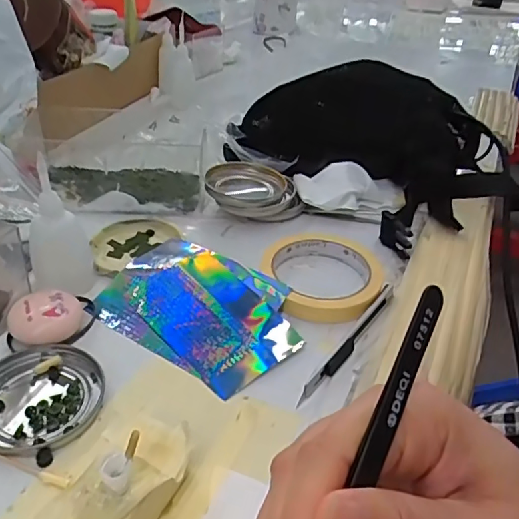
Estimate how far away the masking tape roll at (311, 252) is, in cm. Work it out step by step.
Edge pixels: (261, 270), (383, 270)
True size across the line of sight ≈ 9.9 cm
Size in the image = 383 − 261 = 122 px
Focal length ≈ 520 px
Distance = focal length × true size / size in the image = 520 × 9.9 / 122 = 42.2 cm
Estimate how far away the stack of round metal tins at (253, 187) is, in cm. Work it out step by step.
Edge pixels: (204, 184), (300, 201)
True size across the line of sight ≈ 9.8 cm
Size in the image = √((300 − 204)² + (201 − 184)²) = 97 px
Distance = focal length × true size / size in the image = 520 × 9.8 / 97 = 52.5 cm
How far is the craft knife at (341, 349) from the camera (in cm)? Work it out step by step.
Edge pixels: (393, 289), (296, 407)
True size across the line of sight ≈ 10.8 cm
Size in the image = √((393 − 296)² + (407 − 289)²) = 153 px
Distance = focal length × true size / size in the image = 520 × 10.8 / 153 = 36.7 cm
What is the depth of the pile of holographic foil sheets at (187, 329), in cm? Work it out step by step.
Edge pixels: (130, 261), (285, 359)
True size across the line of sight ≈ 13.8 cm
Size in the image = √((285 − 130)² + (359 − 261)²) = 183 px
Distance = focal length × true size / size in the image = 520 × 13.8 / 183 = 39.2 cm
